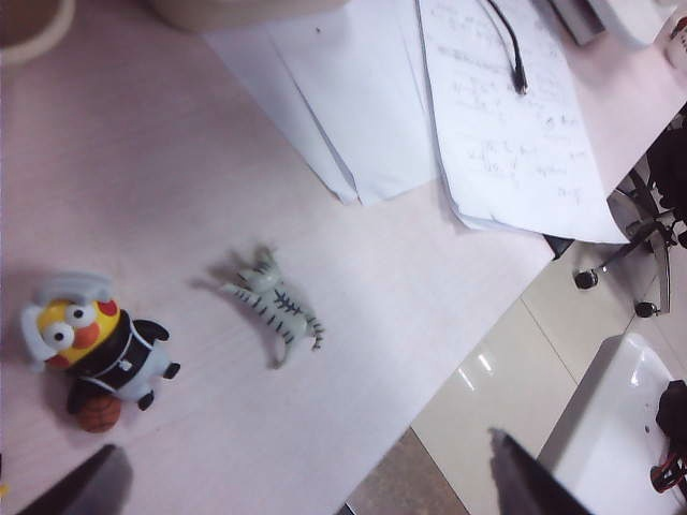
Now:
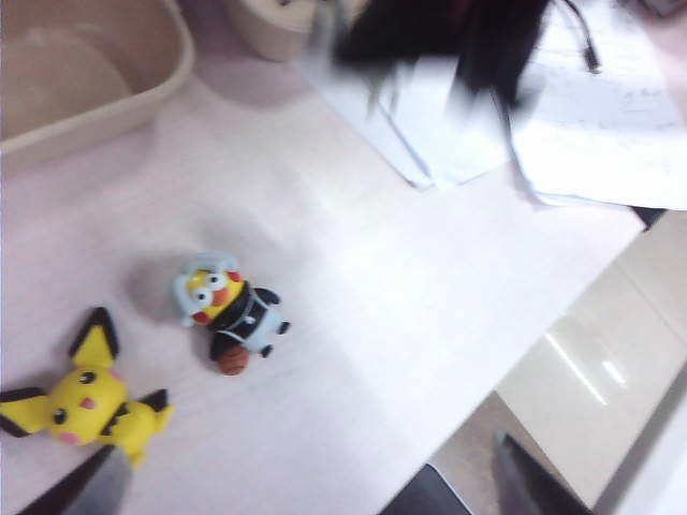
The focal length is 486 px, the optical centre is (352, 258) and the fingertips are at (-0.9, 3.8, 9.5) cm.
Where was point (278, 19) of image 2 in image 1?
out of view
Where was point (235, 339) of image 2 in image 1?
[104, 389]
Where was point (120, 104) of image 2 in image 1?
out of view
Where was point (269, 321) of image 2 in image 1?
[152, 364]
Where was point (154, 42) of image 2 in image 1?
out of view
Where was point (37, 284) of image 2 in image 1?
out of view
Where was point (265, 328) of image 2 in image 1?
[146, 374]
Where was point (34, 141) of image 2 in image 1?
out of view
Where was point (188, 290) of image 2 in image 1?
[41, 327]
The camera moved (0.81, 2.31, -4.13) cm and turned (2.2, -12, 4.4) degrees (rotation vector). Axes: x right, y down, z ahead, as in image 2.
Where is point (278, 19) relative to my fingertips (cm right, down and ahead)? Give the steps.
Same point in image 1: out of view, so can't triangulate
Depth ~ 29.0 cm
Right of the camera = (x - centre x) * depth / focal length = (278 - 352) * 29.0 / 486 = -4.4 cm
Down from the camera = (y - centre y) * depth / focal length = (19 - 258) * 29.0 / 486 = -14.3 cm
Offset = (right, down, depth) - fingertips = (-4.4, -14.3, 29.0) - (-0.9, 3.8, 9.5) = (-3.5, -18.1, 19.5) cm
Between the fingers? no
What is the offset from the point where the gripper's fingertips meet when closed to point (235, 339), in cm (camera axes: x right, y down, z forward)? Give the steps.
Same point in image 1: (104, 389)
Lens distortion: small
With the camera's turn undone = (104, 389) rotated by (-2.2, 12, -4.4) degrees = (230, 412)
Disparity in y = 412 - 339 = 73 px
Pixels from centre = 412 - 258 = 154 px
Depth = (focal length * move down - pixels from centre * move ahead) / disparity = (486 * 2.31 - 154 * (-4.13)) / 73 = (1122.66 - (-636.02)) / 73 = 1758.68 / 73 = 24.1 cm
Right of the camera = (x - centre x) * depth / focal length = (235 - 352) * 24.1 / 486 = -5.8 cm
Down from the camera = (y - centre y) * depth / focal length = (339 - 258) * 24.1 / 486 = 4.0 cm
Offset = (right, down, depth) - fingertips = (-5.8, 4.0, 24.1) - (-0.9, 3.8, 9.5) = (-4.9, 0.2, 14.6) cm
Between the fingers? no
